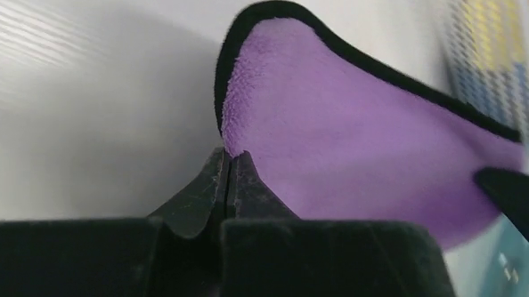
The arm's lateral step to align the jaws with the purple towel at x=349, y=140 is 7.3 cm right.
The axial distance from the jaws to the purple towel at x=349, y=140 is 4.9 cm.
